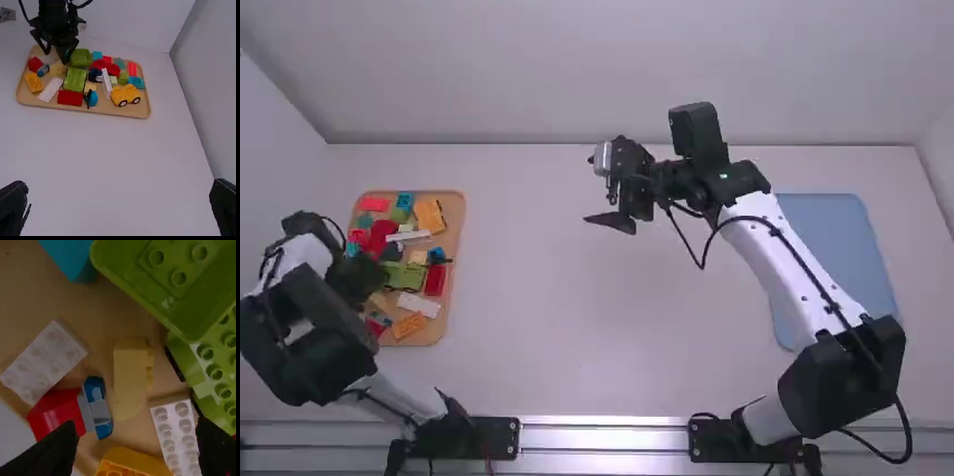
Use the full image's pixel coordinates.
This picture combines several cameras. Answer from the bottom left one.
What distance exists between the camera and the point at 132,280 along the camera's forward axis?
0.359ft

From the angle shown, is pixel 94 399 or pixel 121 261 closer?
pixel 121 261

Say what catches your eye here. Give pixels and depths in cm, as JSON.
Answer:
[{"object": "pale yellow block", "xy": [129, 381], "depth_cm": 11.7}, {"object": "orange-yellow brick", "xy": [122, 467], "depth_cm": 15.3}, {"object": "green open box", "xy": [177, 285], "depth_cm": 10.6}]

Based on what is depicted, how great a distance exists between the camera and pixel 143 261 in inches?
4.13

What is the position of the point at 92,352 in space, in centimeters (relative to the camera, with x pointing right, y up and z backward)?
(-1.9, 0.4, -14.5)

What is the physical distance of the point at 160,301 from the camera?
111 millimetres

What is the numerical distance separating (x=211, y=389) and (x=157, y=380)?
40mm

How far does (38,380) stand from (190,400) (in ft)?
0.38

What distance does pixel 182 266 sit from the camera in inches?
4.08

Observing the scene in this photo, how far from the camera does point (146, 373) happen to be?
11.7 centimetres

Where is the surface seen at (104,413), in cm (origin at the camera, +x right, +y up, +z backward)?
(-1.0, -4.2, -14.6)

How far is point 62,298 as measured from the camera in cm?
13.4

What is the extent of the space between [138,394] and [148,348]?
29 millimetres

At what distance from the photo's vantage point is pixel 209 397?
0.413ft

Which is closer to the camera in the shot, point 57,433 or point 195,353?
point 57,433

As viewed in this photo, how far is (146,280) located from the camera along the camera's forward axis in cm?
10.9

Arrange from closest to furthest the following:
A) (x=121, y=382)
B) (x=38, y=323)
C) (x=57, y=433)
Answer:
(x=57, y=433), (x=121, y=382), (x=38, y=323)

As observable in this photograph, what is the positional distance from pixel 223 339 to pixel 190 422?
2.84 inches
